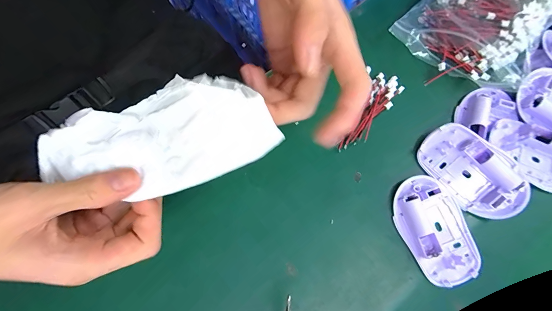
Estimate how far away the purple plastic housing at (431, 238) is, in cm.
26.5
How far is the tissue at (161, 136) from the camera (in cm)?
18.8
